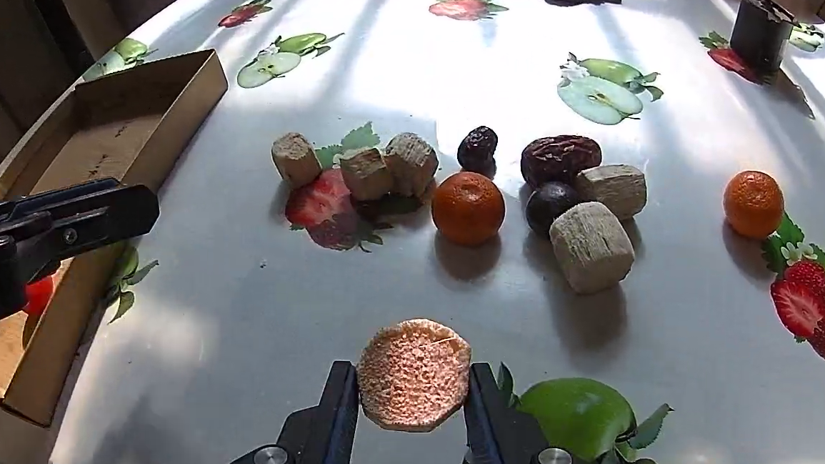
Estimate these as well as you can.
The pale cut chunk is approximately 0.028 meters in width.
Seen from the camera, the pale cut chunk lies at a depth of 0.106 meters.
